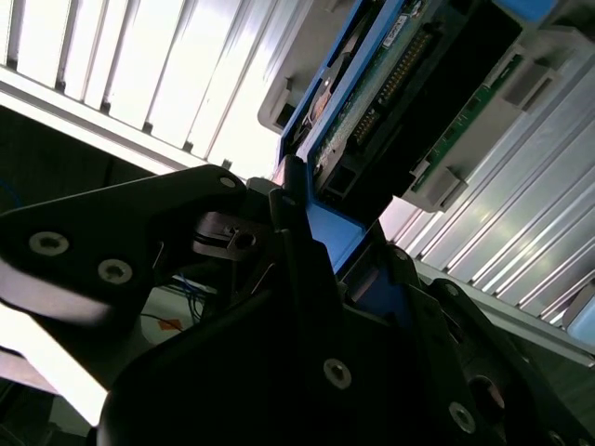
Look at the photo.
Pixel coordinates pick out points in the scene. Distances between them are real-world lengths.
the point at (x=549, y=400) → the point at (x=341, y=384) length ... 63 millimeters
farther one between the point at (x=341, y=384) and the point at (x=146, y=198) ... the point at (x=146, y=198)
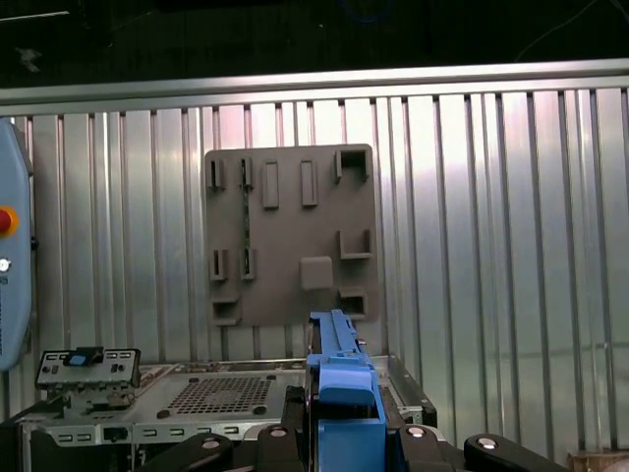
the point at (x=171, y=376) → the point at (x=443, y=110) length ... 452 millimeters
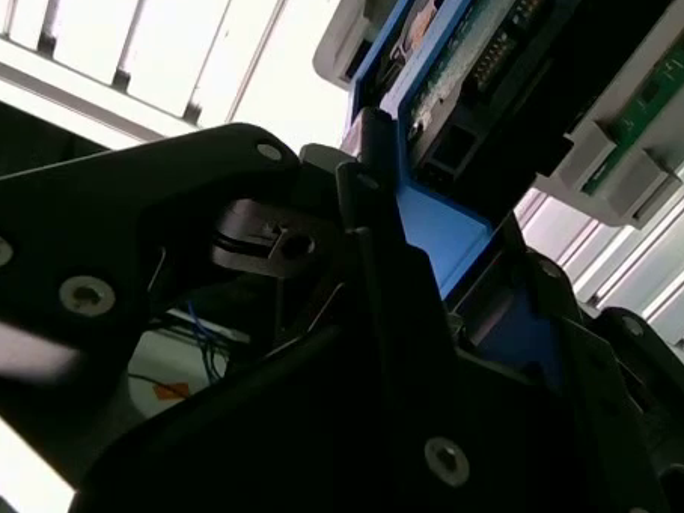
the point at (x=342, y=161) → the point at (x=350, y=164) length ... 9 millimeters
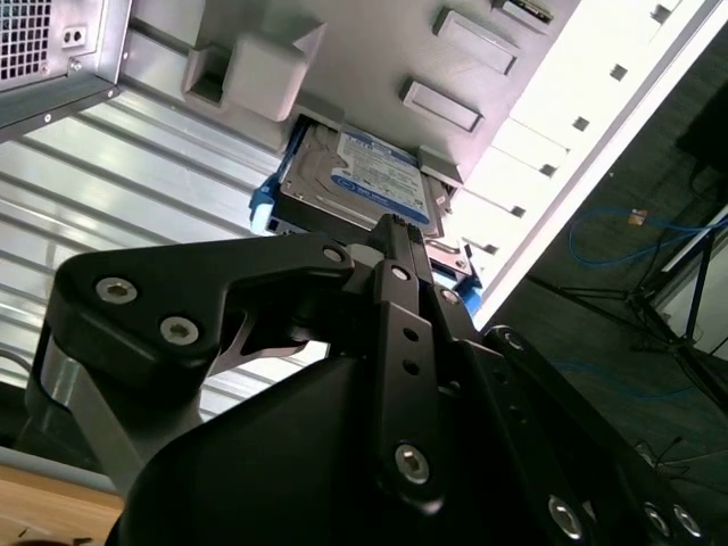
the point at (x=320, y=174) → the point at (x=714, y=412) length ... 2014 millimeters
